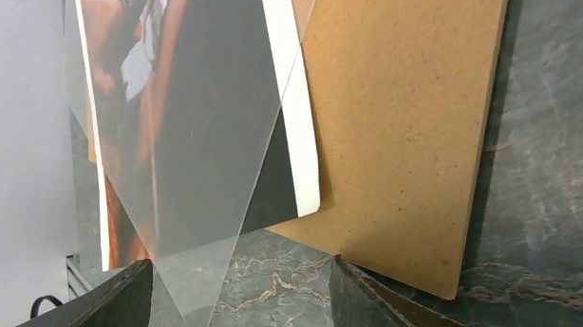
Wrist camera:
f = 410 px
Horizontal alignment with the brown backing board @ (402,49) requires moving which way, left or right? Right.
Could you estimate how far the brown backing board @ (402,49) is from the camera? 12.1 centimetres, roughly.
